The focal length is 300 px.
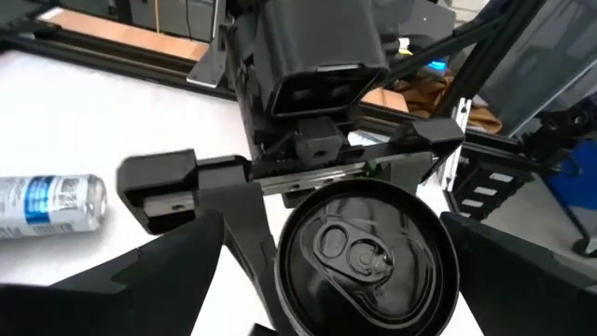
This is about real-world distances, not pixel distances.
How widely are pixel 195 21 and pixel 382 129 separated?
245.5 centimetres

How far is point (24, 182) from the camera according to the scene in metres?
0.269

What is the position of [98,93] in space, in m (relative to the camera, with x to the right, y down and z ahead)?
(-0.309, -0.117, 0.455)

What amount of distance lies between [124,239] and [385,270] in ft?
1.014

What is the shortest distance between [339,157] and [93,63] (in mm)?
514

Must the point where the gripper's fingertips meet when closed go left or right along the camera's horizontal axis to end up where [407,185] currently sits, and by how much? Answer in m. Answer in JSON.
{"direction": "right", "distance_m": 0.044}

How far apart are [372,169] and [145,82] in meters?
0.474

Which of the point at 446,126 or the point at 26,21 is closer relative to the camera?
the point at 446,126

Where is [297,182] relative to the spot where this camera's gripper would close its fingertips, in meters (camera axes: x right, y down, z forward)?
(-0.012, -0.013, 0.052)

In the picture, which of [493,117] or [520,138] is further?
[493,117]

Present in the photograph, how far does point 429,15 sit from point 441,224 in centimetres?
99.6

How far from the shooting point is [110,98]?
455mm

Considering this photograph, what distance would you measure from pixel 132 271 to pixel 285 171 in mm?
103

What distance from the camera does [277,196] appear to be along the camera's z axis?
40.1 cm

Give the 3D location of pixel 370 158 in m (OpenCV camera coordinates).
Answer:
(0.039, -0.007, 0.171)

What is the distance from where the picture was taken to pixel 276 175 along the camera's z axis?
0.520ft

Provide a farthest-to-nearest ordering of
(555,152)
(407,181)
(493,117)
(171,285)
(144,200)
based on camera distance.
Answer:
(493,117) → (555,152) → (407,181) → (144,200) → (171,285)

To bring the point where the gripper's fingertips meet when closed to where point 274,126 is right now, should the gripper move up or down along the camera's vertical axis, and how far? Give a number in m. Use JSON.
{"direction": "up", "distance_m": 0.041}

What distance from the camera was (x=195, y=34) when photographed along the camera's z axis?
2.368 metres

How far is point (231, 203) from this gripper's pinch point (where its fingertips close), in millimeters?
45

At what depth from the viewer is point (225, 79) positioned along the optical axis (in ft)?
1.730

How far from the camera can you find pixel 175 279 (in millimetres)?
74

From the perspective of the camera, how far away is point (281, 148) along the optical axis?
6.06 inches

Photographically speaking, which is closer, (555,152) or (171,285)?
(171,285)

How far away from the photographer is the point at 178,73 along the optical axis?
0.519 metres

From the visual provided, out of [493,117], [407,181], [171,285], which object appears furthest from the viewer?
[493,117]

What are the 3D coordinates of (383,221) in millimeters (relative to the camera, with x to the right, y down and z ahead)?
(27, 17, 100)
